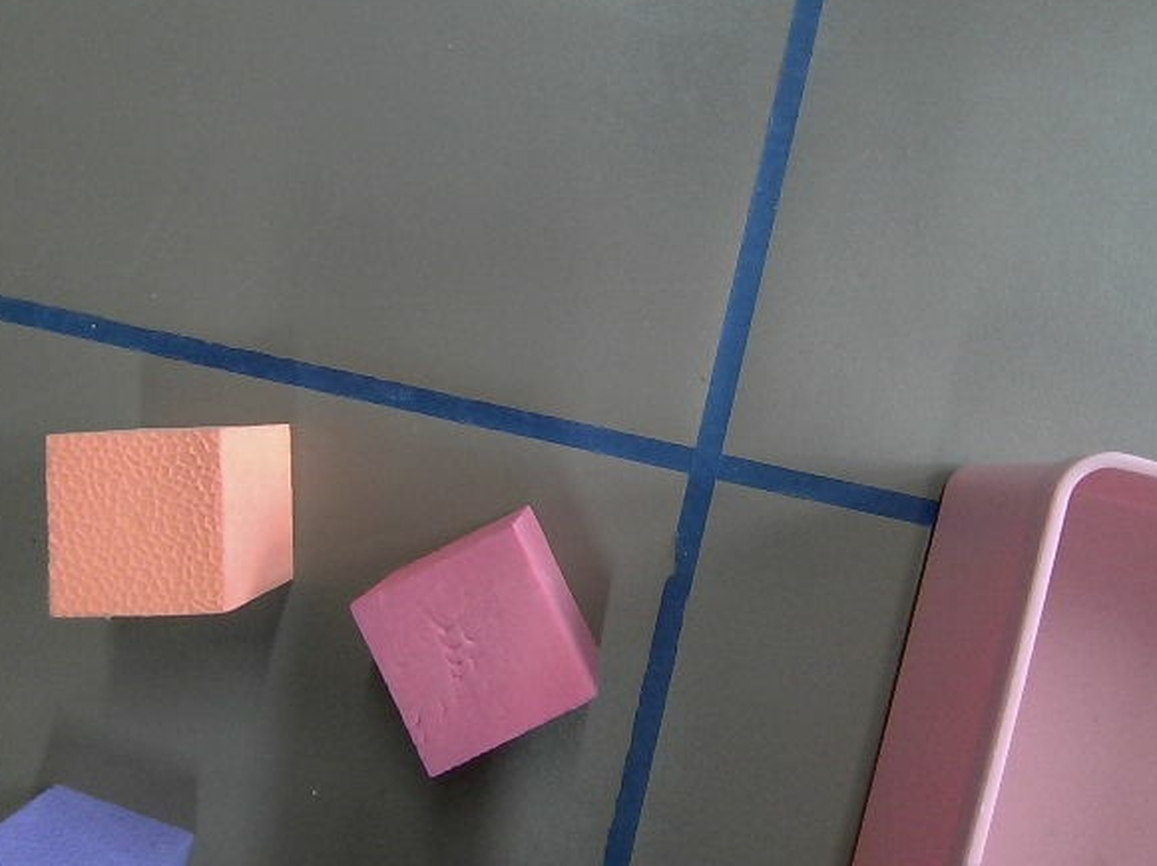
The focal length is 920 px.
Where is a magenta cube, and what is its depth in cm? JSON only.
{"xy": [476, 636], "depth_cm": 29.6}
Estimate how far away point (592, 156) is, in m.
0.352
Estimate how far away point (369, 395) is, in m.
0.357
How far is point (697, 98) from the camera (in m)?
0.350
